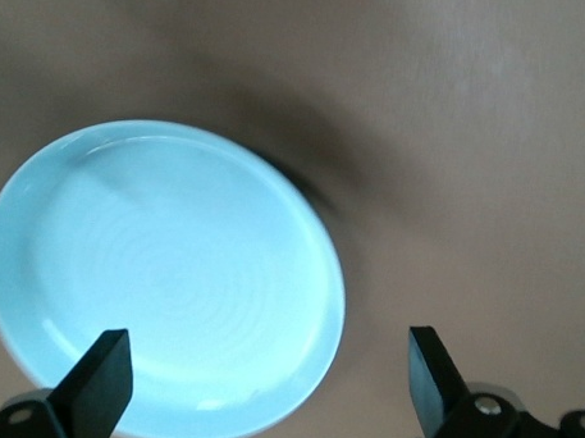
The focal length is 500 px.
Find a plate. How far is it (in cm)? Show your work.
Location: (150, 227)
Opposite edges: (5, 184), (323, 376)
Size in the image = √((323 − 5)² + (376 − 184)²) = 371 px
True size ≈ 18.3 cm
Depth = focal length × true size / size in the image = 500 × 18.3 / 371 = 24.7 cm
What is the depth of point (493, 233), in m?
0.24
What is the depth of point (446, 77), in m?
0.22
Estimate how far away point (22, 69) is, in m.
0.24
